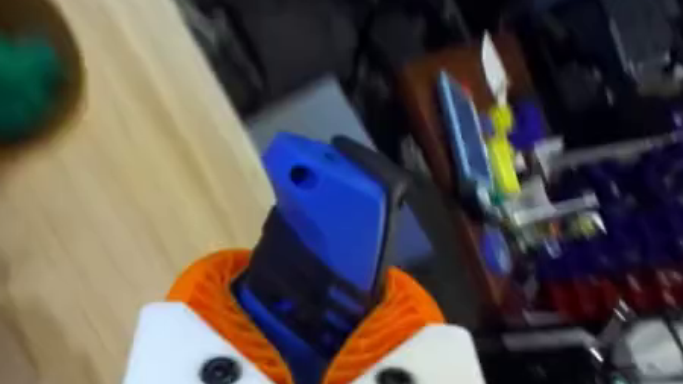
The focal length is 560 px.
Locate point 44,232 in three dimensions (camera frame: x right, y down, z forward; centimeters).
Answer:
(-19.9, 2.7, 35.6)

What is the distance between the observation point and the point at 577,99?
289.8 cm

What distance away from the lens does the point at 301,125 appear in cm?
145.7

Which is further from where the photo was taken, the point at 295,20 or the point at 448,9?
the point at 448,9

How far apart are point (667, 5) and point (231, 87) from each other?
2245mm

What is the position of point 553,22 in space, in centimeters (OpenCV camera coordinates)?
(103.1, -83.3, 285.1)

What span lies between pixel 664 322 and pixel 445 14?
168.3cm

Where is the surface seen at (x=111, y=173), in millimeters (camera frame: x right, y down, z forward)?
(-178, -14, 417)

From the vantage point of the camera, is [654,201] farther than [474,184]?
Yes

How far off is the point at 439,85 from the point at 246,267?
1323 millimetres

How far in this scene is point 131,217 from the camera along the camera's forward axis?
1.381ft

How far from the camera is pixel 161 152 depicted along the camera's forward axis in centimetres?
46.8

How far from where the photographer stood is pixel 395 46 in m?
2.139

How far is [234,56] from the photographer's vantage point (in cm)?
148.8

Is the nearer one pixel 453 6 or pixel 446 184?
pixel 446 184

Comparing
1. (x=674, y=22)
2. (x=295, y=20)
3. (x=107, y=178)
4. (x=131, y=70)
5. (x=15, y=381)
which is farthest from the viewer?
(x=674, y=22)

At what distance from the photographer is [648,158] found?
2.832 m

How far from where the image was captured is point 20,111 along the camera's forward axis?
0.280 m

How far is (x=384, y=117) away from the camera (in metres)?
1.549

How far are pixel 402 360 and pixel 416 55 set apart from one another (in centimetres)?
224.8

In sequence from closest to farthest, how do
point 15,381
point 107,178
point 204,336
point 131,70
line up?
point 204,336, point 15,381, point 107,178, point 131,70

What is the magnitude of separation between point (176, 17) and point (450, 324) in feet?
8.343

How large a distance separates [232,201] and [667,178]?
2.819 m
